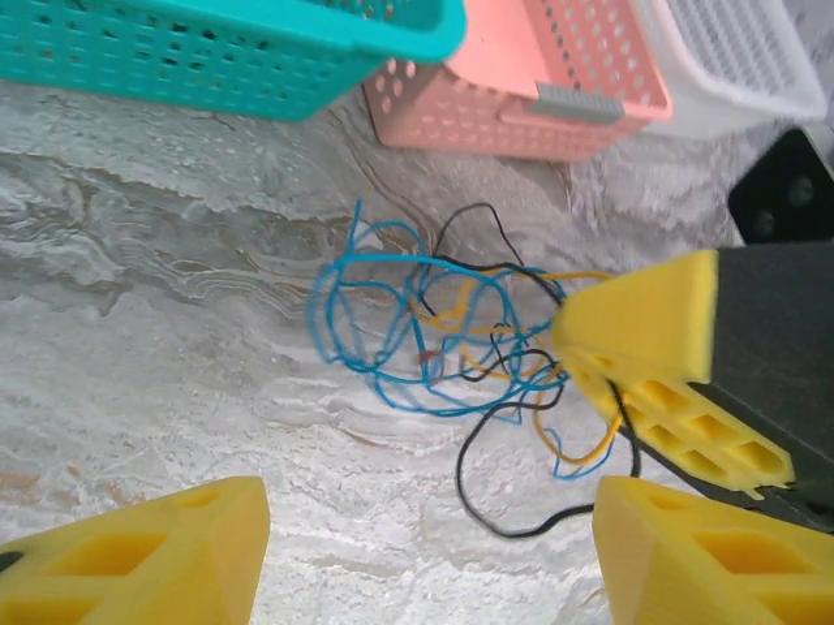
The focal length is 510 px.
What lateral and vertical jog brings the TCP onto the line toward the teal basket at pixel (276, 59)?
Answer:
left by 6.5cm, then up by 7.6cm
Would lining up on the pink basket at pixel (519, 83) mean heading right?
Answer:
yes
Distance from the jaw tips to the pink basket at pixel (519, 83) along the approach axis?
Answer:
23.0cm
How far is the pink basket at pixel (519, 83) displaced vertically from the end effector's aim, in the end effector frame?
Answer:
up by 6.5cm
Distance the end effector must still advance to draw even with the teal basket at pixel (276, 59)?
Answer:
17.1cm
